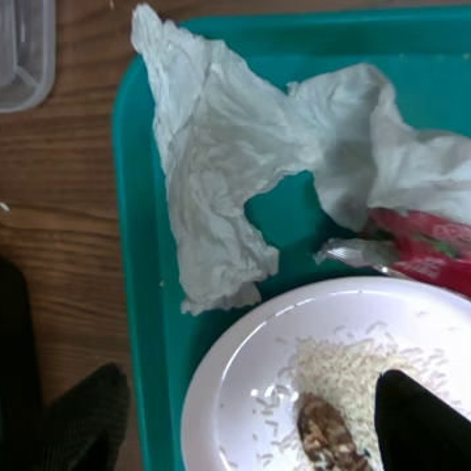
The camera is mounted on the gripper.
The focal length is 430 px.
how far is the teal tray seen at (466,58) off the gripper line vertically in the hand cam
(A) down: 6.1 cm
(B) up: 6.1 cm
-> B
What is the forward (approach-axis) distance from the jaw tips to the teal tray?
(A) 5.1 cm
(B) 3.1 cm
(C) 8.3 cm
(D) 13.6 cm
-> D
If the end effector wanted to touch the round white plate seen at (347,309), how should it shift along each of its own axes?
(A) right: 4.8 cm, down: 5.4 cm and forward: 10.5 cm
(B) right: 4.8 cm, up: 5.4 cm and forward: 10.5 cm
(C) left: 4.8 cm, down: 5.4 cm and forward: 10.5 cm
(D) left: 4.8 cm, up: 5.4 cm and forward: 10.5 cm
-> A
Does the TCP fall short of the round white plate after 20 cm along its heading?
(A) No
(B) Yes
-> A
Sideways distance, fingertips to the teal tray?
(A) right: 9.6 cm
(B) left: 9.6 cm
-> A
